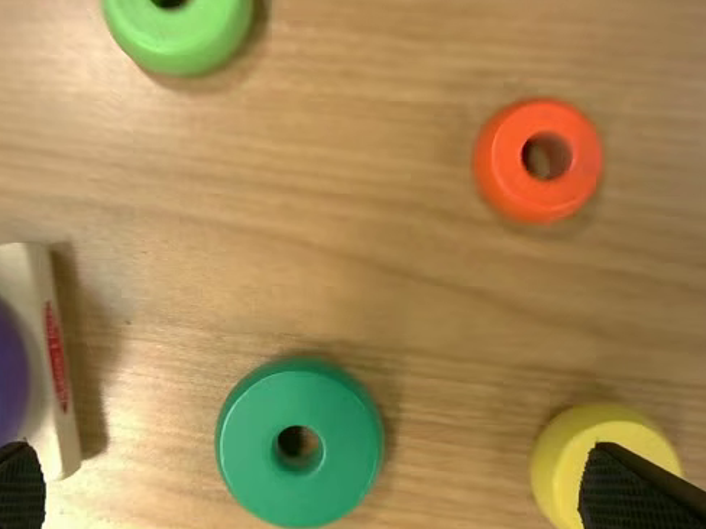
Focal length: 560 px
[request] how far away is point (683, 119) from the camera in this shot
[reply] Approximately 218 mm
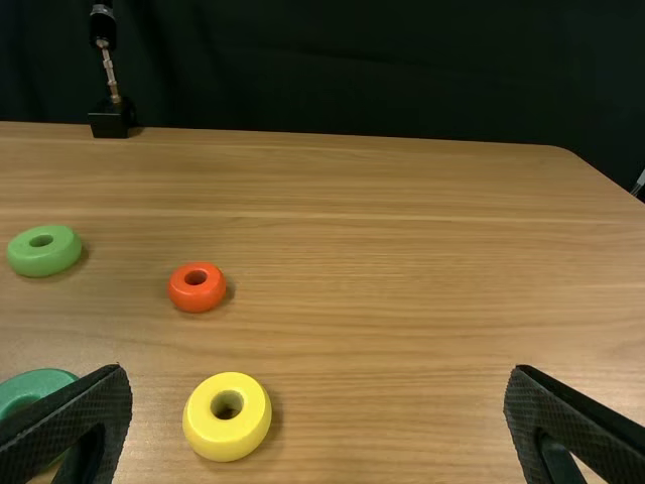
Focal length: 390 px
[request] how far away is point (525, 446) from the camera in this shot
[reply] Approximately 85 mm
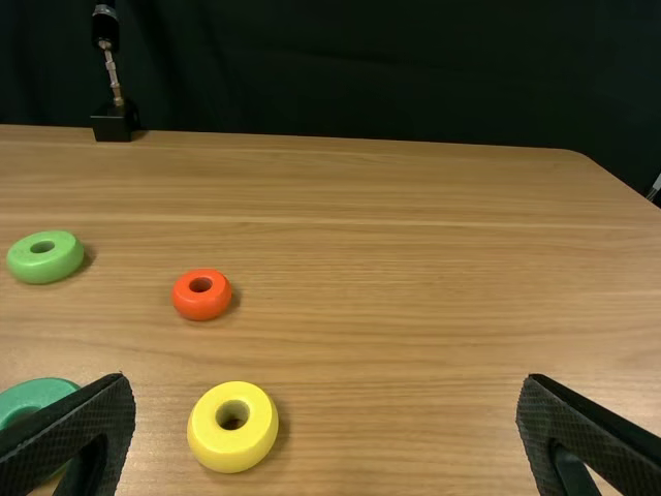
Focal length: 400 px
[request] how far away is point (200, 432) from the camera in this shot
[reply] Approximately 207 mm
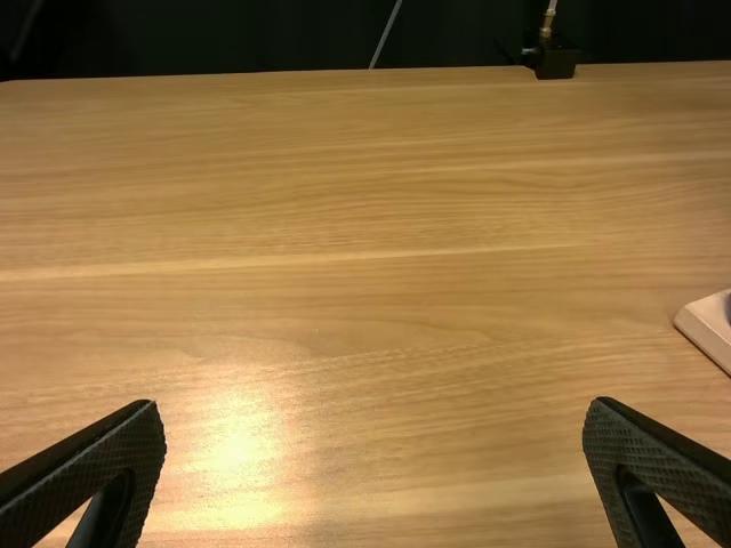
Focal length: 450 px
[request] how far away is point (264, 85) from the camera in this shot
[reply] Approximately 528 mm
